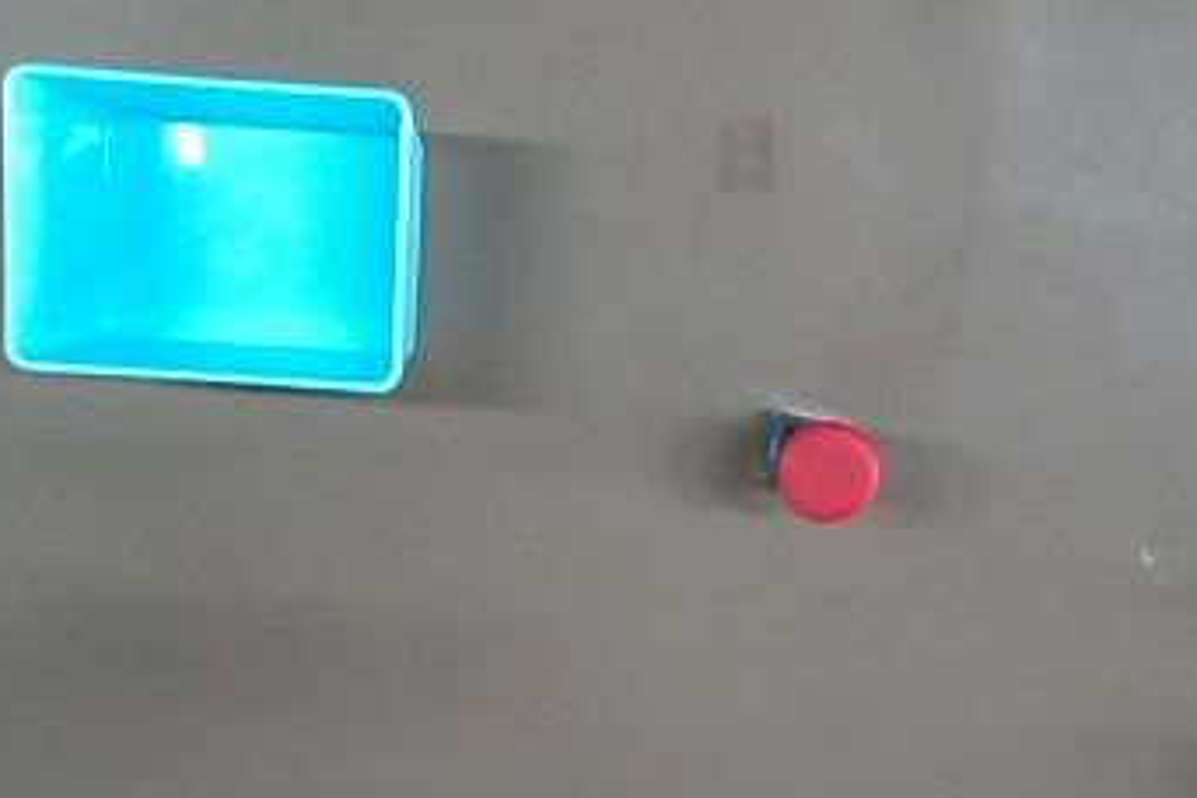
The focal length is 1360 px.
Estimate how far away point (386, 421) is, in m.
0.57
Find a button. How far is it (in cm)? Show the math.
Location: (824, 467)
Edges: (761, 459), (878, 478)
Span in pixels = √((878 − 761)² + (478 − 459)²) = 119 px
Physical span ≈ 4.5 cm
Depth = focal length × physical span / span in pixels = 1360 × 4.5 / 119 = 51.4 cm
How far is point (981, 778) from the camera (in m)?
0.61
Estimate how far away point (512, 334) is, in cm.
56.8
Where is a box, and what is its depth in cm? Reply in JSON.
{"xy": [211, 225], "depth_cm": 55.6}
